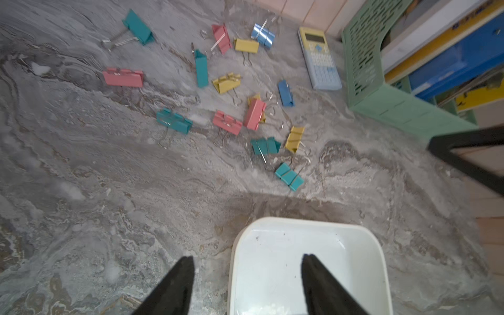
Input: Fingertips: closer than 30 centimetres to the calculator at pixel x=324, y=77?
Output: no
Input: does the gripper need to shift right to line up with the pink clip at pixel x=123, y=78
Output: no
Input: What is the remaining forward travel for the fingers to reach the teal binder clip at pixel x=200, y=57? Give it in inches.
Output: Roughly 10.3 inches.
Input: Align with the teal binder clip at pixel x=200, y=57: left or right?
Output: I'm going with left.
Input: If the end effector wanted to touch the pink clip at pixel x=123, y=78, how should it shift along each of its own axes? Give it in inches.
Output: Measured from the fingertips in the gripper frame, the pink clip at pixel x=123, y=78 lies 7.6 inches left, 2.9 inches up and 9.3 inches forward.
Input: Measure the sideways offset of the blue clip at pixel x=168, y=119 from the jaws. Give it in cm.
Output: Roughly 12.4 centimetres left.
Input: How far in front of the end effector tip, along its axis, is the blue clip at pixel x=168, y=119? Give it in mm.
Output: About 213 millimetres along the axis.
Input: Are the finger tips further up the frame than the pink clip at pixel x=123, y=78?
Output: No.
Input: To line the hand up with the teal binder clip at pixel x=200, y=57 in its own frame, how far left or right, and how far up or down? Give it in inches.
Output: It's 3.0 inches left and 3.9 inches up in the gripper's frame.
